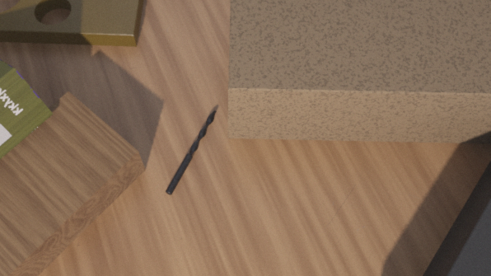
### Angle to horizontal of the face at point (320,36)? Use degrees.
About 0 deg

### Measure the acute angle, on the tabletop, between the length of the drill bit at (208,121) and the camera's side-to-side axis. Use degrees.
About 65 deg

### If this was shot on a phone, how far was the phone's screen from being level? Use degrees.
About 26 deg

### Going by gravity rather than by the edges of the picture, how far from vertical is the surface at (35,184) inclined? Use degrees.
About 90 deg

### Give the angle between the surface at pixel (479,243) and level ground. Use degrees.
About 0 deg

